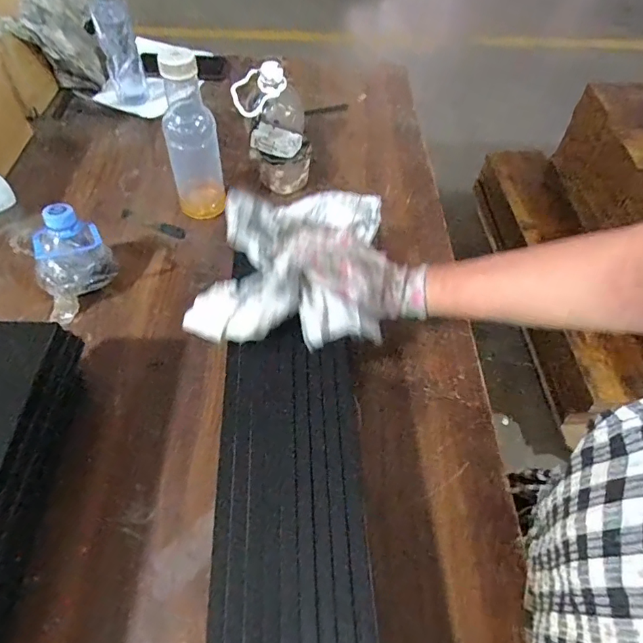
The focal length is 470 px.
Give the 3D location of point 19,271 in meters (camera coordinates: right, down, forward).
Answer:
(-0.366, -0.060, 0.573)

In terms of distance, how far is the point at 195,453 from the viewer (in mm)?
469

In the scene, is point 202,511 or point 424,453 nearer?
point 202,511

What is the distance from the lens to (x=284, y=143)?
0.651m

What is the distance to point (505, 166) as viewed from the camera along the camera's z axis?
1.480 meters

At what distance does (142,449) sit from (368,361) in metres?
0.256

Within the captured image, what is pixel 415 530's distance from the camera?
433mm

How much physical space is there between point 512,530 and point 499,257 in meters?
0.253

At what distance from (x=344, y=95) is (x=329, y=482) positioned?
71.0 cm

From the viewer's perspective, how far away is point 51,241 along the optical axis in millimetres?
519

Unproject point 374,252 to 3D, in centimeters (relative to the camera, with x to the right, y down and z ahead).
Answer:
(5.6, -7.2, 49.5)

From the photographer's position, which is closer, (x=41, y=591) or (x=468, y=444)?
(x=41, y=591)

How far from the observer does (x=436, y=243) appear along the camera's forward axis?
0.673 m

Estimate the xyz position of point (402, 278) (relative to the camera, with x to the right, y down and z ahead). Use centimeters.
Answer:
(8.4, -4.4, 48.9)

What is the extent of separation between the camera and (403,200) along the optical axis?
27.36 inches

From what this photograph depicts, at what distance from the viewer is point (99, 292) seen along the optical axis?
0.562m

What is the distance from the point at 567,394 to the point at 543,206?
650 millimetres

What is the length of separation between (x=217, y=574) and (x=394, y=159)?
618 mm

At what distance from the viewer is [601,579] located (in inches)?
9.05

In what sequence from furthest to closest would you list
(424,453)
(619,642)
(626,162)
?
(626,162) → (424,453) → (619,642)

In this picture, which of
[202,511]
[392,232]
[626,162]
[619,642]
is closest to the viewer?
[619,642]

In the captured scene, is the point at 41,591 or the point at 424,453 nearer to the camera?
the point at 41,591

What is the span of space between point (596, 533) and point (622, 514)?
2.0 centimetres
